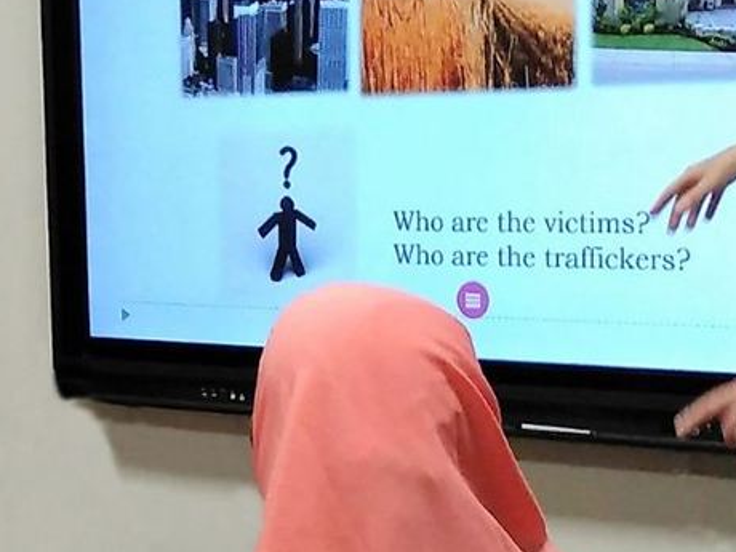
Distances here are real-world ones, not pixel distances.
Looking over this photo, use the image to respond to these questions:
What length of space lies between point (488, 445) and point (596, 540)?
128 cm

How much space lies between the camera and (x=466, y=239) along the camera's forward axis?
2.52m

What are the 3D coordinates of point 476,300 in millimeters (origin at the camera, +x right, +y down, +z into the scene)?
(171, 38, 2517)

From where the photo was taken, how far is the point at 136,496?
292 centimetres

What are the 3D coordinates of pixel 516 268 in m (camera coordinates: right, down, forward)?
(0.23, -0.01, 2.48)

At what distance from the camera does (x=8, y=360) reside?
3009mm

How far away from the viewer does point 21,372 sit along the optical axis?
300cm

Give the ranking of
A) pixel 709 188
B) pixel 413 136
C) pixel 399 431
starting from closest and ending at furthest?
pixel 399 431, pixel 709 188, pixel 413 136

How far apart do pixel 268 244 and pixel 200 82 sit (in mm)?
309

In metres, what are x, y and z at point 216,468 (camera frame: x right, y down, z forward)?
(-0.27, 0.35, 2.84)

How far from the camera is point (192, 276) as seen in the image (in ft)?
9.14

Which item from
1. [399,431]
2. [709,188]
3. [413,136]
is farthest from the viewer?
[413,136]

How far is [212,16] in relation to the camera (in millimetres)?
2731

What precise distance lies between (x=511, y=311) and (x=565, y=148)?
27 cm

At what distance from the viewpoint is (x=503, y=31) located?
2461 millimetres

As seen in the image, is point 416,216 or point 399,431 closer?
point 399,431

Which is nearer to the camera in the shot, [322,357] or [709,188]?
[322,357]

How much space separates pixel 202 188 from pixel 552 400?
748 millimetres

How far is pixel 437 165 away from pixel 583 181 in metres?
0.25

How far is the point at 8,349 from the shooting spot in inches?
118

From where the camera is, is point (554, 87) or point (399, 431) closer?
point (399, 431)

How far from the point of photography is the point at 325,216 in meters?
2.65

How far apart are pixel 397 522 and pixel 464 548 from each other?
2.2 inches
